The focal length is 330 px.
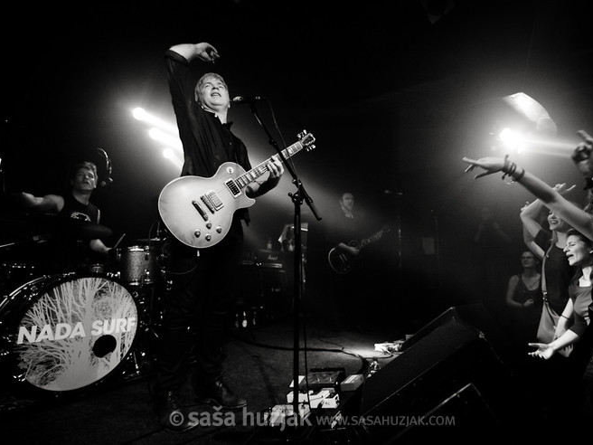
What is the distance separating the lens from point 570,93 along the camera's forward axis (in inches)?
205

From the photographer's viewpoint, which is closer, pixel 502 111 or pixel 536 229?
pixel 536 229

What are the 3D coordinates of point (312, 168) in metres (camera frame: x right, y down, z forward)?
(0.37, -1.24, 7.66)

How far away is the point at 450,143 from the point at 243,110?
163 inches

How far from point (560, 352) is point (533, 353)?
55cm

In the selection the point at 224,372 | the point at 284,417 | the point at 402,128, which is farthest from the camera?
the point at 402,128

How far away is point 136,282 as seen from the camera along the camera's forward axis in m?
3.22

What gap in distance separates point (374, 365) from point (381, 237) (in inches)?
141

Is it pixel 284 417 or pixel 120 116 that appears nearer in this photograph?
pixel 284 417

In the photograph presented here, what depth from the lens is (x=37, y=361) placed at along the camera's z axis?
230cm

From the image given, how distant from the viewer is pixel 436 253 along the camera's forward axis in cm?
636

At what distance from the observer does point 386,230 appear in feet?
21.0

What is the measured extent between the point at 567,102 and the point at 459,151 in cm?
178

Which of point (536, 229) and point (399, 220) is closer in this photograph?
point (536, 229)

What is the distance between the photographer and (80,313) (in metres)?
2.51

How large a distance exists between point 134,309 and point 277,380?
138cm

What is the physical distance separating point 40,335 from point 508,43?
684 centimetres

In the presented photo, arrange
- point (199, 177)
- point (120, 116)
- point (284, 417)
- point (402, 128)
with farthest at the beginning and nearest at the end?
point (402, 128) → point (120, 116) → point (199, 177) → point (284, 417)

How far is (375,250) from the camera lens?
6.44 meters

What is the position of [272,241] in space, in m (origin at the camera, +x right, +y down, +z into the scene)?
(-0.55, 0.43, 7.75)

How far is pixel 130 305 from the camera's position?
2.86 metres

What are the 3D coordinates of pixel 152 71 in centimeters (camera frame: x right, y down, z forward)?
(-200, -211, 473)

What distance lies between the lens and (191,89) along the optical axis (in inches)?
90.3
